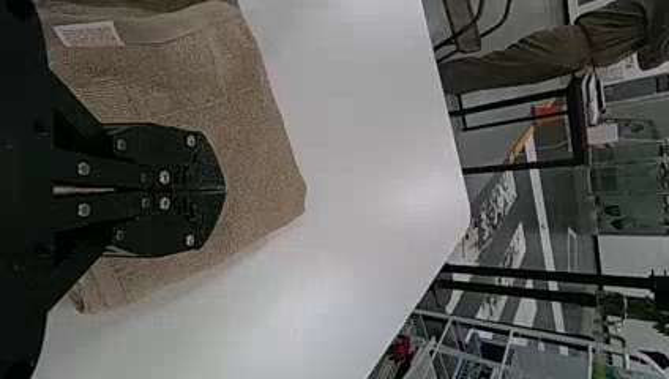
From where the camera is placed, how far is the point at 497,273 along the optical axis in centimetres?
185.1

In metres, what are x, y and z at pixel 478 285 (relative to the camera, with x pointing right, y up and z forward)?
(0.896, -0.624, 2.196)

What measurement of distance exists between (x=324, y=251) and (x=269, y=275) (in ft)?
0.265

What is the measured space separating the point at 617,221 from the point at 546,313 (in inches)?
205.42

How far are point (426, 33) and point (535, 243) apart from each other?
4.828 meters

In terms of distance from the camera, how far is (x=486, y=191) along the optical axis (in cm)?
333.0

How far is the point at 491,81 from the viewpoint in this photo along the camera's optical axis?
1.855 meters

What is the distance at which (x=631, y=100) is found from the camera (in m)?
6.136

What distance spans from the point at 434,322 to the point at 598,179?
8.404m

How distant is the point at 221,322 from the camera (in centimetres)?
29.4

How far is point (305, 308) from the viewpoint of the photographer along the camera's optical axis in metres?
0.368

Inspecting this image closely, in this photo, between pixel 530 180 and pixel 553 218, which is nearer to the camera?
pixel 530 180

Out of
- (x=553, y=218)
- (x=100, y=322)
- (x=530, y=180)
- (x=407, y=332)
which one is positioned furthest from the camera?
(x=553, y=218)

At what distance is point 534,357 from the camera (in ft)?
5.764

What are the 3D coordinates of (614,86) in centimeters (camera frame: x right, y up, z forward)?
(506.2, 187.8, 624.8)

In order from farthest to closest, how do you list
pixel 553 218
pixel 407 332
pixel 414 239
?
pixel 553 218, pixel 407 332, pixel 414 239

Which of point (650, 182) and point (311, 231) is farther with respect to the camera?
point (650, 182)

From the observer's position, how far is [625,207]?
26.530 ft

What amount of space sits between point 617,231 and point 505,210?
6.894 metres

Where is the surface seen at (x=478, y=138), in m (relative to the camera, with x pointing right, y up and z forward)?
(1.338, 0.479, 3.284)

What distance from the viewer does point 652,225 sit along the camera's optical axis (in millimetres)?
7846

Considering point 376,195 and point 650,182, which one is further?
point 650,182

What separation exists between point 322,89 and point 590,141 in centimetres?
151.9
